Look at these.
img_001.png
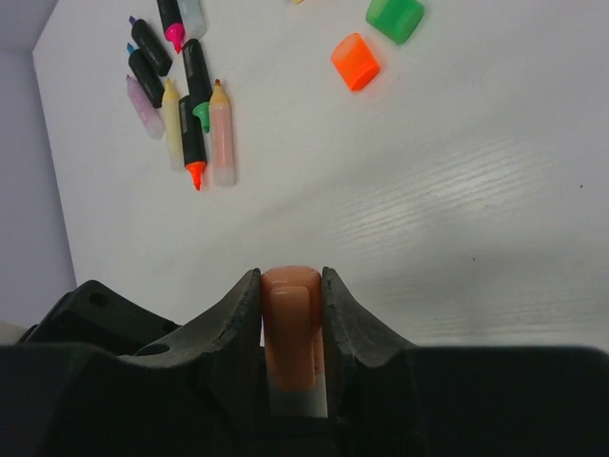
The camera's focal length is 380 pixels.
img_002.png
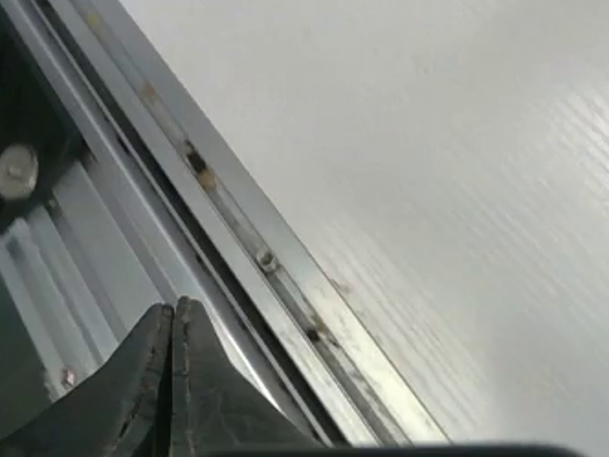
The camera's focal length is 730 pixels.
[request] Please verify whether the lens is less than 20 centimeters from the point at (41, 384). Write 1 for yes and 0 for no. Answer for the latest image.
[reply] 0
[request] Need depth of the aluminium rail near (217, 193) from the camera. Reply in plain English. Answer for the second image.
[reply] Estimated at 29.3 centimeters.
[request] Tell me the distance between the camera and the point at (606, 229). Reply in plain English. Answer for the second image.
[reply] The camera is 22.5 centimeters from the point at (606, 229).
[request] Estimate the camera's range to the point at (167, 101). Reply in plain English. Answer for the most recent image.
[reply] Looks like 31.3 centimeters.
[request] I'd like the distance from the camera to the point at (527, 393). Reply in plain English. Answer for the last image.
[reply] Maybe 22.7 centimeters.
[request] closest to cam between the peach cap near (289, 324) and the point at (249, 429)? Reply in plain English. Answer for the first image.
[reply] Looks like the point at (249, 429).
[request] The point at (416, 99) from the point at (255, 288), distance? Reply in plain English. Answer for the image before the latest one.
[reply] Straight line: 18.3 centimeters.
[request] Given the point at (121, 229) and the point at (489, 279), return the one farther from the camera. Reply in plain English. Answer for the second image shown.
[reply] Looks like the point at (121, 229).
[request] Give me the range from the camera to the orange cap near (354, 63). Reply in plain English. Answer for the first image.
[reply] I'd estimate 25.8 centimeters.
